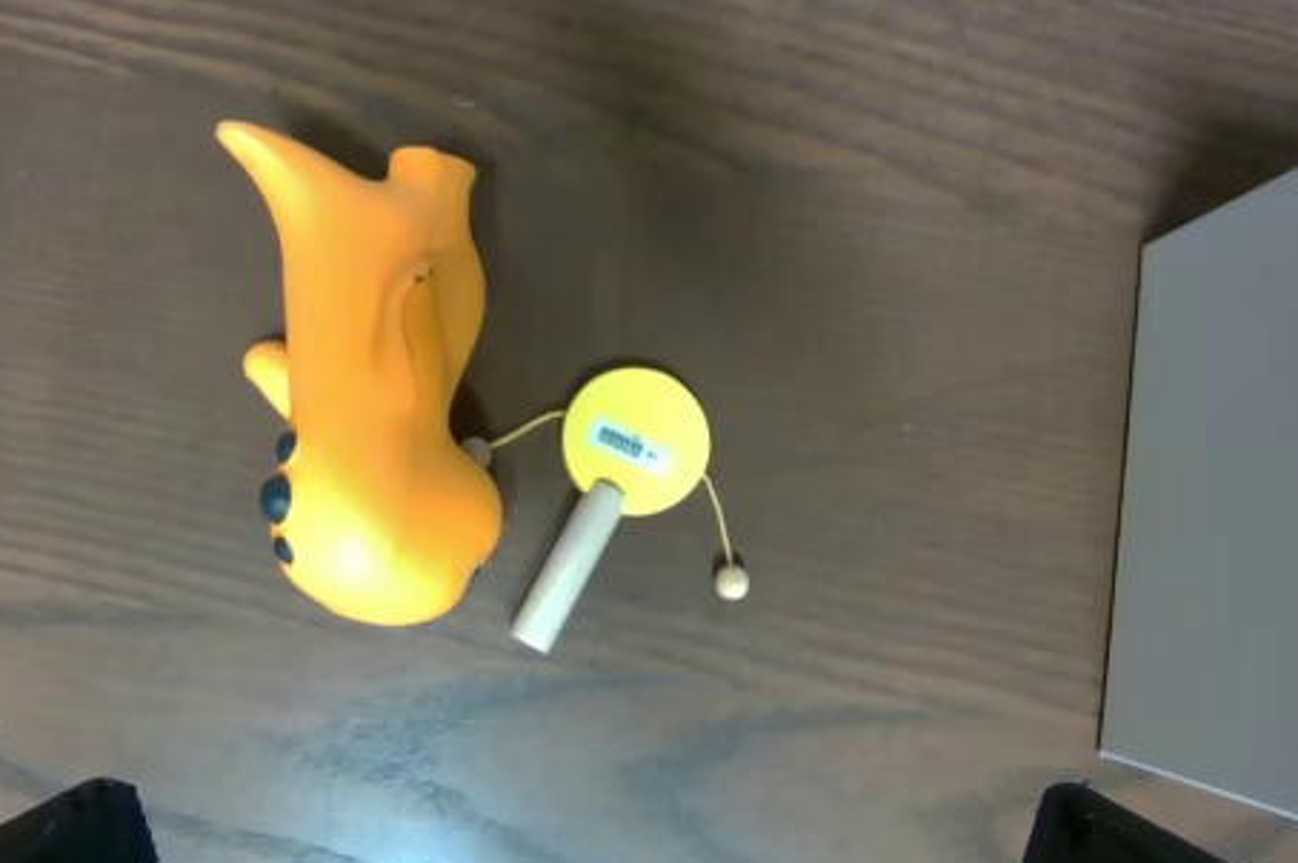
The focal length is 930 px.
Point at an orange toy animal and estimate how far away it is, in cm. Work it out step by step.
Location: (378, 498)
Endpoints: (347, 169), (392, 624)
Size in pixels = √((392 − 347)² + (624 − 169)²) = 457 px
Physical size ≈ 13.1 cm
Depth = focal length × physical size / size in pixels = 930 × 13.1 / 457 = 26.7 cm
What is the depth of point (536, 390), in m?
0.322
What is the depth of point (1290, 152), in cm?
34.4
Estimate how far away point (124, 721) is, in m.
0.307
